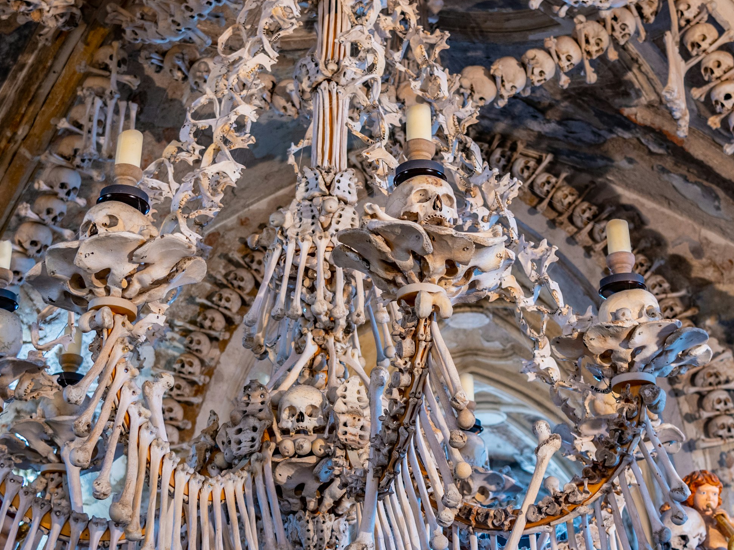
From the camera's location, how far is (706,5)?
4236 mm

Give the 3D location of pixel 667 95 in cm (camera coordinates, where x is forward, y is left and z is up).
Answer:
(420, -109, 65)

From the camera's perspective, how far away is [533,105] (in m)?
5.30

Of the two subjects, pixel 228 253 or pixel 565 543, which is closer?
pixel 565 543

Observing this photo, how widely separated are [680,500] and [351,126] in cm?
122

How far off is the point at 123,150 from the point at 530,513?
1.14 m

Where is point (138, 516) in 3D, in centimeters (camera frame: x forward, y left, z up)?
(220, 43, -45)

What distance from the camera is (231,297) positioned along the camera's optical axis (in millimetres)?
5721

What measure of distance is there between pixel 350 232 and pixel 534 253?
3.30ft

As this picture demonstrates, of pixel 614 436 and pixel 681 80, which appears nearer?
pixel 614 436

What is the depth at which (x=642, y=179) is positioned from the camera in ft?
17.7

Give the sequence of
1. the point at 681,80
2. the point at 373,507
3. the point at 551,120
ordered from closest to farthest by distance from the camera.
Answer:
the point at 373,507
the point at 681,80
the point at 551,120

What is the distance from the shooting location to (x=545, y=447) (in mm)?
2353

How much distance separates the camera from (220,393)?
5649 millimetres

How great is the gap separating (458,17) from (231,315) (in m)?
1.81

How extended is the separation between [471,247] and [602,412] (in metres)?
0.67

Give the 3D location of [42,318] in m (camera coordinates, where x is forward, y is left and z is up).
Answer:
(2.61, 0.72, -0.10)

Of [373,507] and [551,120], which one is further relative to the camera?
[551,120]

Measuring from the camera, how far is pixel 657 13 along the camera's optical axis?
445 cm

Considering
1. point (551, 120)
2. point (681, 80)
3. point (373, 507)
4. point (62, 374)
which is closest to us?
point (373, 507)

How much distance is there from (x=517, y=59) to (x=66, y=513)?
2794 mm

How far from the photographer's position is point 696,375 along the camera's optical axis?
516cm

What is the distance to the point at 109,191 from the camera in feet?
7.31
